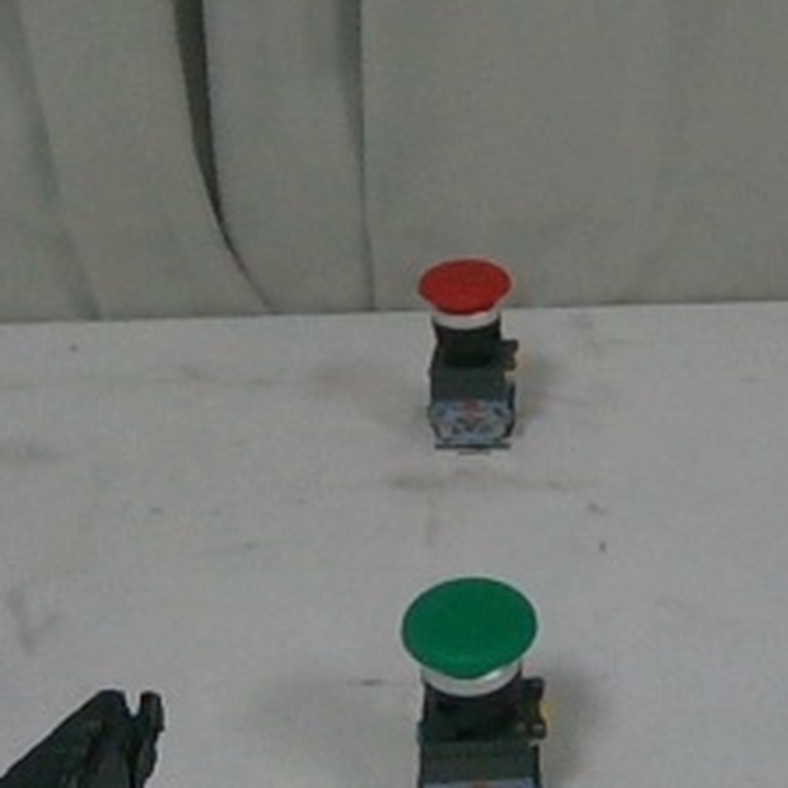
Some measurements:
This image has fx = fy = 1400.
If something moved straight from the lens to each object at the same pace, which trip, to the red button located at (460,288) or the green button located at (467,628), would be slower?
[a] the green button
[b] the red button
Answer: [b] the red button
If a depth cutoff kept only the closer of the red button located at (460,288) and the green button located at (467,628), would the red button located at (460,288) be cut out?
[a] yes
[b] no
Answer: [a] yes
